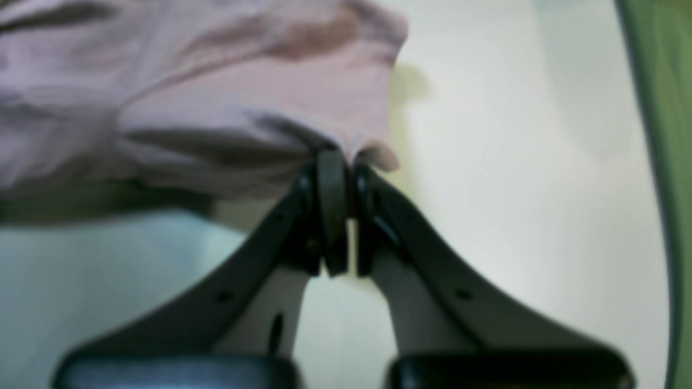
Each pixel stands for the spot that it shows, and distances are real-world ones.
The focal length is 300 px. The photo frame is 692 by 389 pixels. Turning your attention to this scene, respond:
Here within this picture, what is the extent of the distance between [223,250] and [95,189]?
0.090 meters

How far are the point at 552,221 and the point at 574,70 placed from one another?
15.5 centimetres

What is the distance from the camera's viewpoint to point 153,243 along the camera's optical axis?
188 millimetres

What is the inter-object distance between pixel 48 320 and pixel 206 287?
0.188 meters

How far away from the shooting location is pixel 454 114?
0.810 feet

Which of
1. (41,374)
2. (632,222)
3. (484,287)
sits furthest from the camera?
(632,222)

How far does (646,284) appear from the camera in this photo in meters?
0.230

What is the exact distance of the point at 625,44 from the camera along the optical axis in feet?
0.972

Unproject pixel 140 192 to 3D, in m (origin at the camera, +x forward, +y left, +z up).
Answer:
(0.192, 0.135, 0.002)

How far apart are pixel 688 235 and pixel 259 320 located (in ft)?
1.177

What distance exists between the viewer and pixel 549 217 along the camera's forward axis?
0.767ft

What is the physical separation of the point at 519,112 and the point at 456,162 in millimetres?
80

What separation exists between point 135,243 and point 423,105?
0.230 m

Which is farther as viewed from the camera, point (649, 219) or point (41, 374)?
point (649, 219)

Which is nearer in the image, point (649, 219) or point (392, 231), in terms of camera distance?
point (392, 231)

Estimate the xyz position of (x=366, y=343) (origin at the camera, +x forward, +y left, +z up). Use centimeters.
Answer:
(19.2, -1.3, -9.7)

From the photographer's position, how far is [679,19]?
1.018 feet

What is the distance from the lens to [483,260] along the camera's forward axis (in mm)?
218

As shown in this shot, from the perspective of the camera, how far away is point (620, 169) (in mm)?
255

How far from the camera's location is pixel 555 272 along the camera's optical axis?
22.3cm

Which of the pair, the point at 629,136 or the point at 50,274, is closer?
the point at 50,274

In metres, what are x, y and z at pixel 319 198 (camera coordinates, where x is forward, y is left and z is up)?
(0.095, 0.009, -0.001)

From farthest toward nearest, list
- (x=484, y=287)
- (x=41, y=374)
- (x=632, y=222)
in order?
(x=632, y=222)
(x=41, y=374)
(x=484, y=287)
